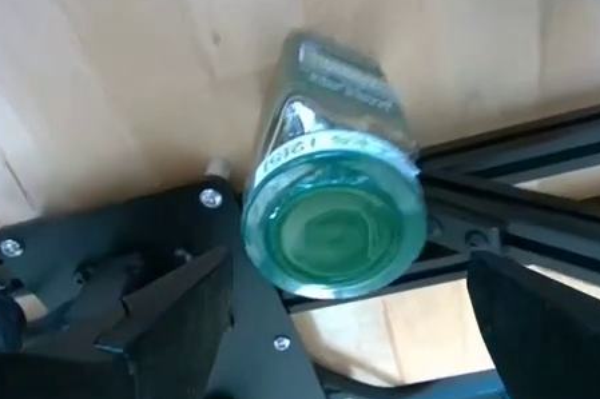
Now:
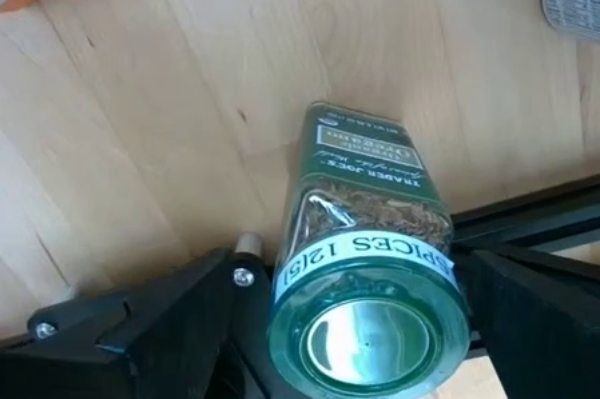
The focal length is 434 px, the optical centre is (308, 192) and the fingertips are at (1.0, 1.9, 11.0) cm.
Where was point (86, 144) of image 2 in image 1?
[52, 59]
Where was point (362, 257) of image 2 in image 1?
[339, 149]
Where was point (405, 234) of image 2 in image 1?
[377, 138]
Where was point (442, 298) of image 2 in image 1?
[406, 192]
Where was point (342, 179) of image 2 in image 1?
[320, 95]
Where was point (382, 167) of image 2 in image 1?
[358, 90]
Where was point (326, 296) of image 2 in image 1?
[303, 183]
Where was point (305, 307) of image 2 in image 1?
[282, 193]
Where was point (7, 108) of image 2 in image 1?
out of view
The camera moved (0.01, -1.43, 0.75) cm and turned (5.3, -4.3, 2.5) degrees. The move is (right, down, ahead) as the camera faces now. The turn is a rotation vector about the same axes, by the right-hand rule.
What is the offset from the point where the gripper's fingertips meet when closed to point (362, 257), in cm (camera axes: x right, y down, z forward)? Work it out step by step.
Match in image 1: (339, 149)
Lens distortion: small
Without the rotation = (339, 149) rotated by (-5.3, 4.3, -2.5) degrees = (371, 187)
Parallax in y = 187 - 257 = -70 px
Pixels from centre = 187 - 192 = -5 px
Depth = (focal length * move down - pixels from centre * move ahead) / parallax = (434 * (-1.43) - (-5) * 0.75) / (-70) = (-620.62 - (-3.75)) / (-70) = -616.87 / (-70) = 8.8 cm
Right of the camera = (x - centre x) * depth / focal length = (362 - 308) * 8.8 / 434 = 1.1 cm
Down from the camera = (y - centre y) * depth / focal length = (257 - 192) * 8.8 / 434 = 1.3 cm
From the fingertips = (right, down, depth) - fingertips = (1.1, 1.3, 8.8) - (1.0, 1.9, 11.0) = (0.1, -0.6, -2.2) cm
Between the fingers? maybe
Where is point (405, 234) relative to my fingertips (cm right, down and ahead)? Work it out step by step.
Match in image 1: (377, 138)
Lens distortion: small
Without the rotation = (377, 138) rotated by (-5.3, 4.3, -2.5) degrees = (409, 174)
Parallax in y = 174 - 234 = -60 px
Pixels from centre = 174 - 192 = -18 px
Depth = (focal length * move down - pixels from centre * move ahead) / parallax = (434 * (-1.43) - (-18) * 0.75) / (-60) = (-620.62 - (-13.5)) / (-60) = -607.12 / (-60) = 10.1 cm
Right of the camera = (x - centre x) * depth / focal length = (405 - 308) * 10.1 / 434 = 2.3 cm
Down from the camera = (y - centre y) * depth / focal length = (234 - 192) * 10.1 / 434 = 1.0 cm
From the fingertips = (right, down, depth) - fingertips = (2.3, 1.0, 10.1) - (1.0, 1.9, 11.0) = (1.3, -0.9, -0.9) cm
Between the fingers? maybe
